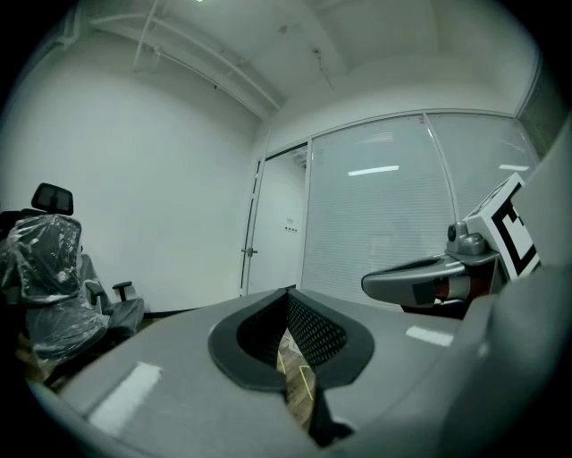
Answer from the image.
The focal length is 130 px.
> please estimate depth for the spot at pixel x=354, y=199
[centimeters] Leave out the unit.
97.6
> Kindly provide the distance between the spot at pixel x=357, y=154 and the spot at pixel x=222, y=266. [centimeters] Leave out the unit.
191.3
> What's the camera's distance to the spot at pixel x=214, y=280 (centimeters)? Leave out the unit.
150.6
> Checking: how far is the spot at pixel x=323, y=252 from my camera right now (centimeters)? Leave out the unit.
106.7
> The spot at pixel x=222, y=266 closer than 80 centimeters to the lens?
No.
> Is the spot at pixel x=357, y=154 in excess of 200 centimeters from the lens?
No.
